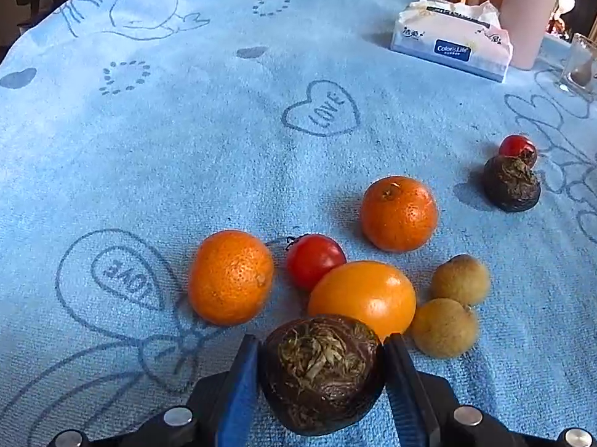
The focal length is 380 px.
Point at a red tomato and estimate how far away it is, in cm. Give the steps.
Position in the image: (314, 254)
Edges: (290, 275), (334, 241)
Span in the image = sqrt((334 - 290)^2 + (275 - 241)^2) = 56 px
True span: about 2.4 cm
Distance = focal length * true span / span in the image = 380 * 2.4 / 56 = 16.3 cm
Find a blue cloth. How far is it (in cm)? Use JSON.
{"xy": [10, 301], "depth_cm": 14.1}
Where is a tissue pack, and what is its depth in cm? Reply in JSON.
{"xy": [454, 34], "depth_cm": 32.7}
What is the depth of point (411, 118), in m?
0.276
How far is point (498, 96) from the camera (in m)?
0.317
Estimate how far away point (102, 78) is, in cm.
27.5
